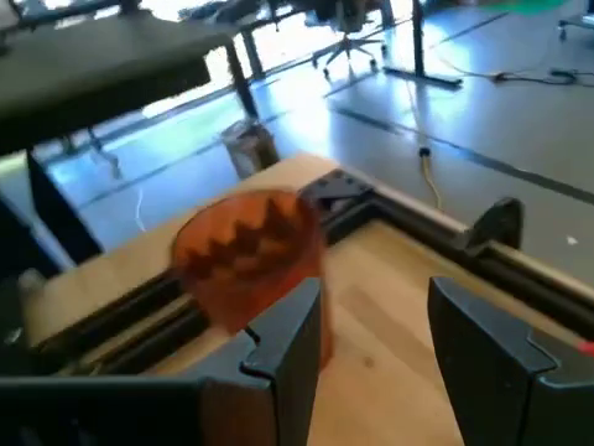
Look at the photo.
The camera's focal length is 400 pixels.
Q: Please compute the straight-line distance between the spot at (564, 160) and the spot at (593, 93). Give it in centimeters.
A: Estimated: 79.4 cm.
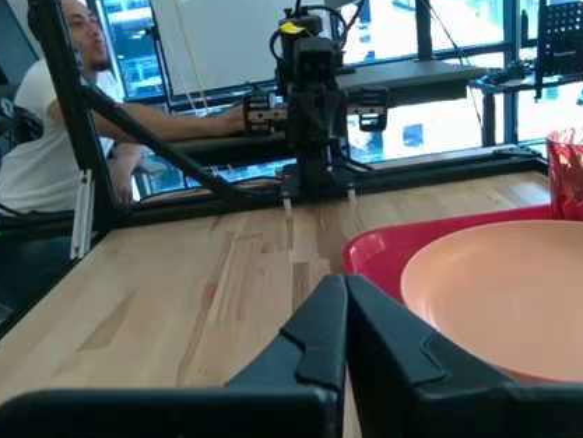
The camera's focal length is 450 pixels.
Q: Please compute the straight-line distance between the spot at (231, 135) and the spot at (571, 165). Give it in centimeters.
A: Estimated: 79.5 cm.
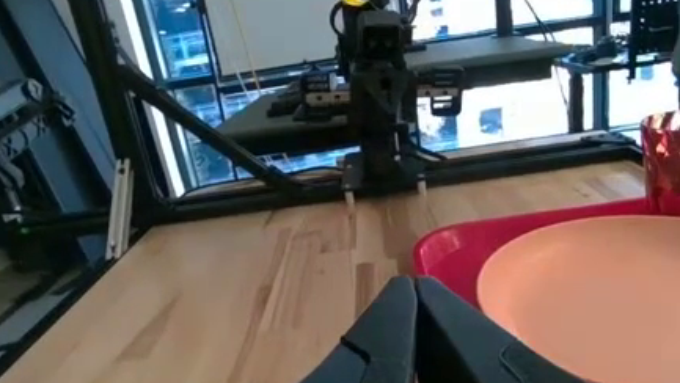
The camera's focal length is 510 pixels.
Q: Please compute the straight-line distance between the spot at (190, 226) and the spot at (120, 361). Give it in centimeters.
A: Estimated: 33.8 cm.
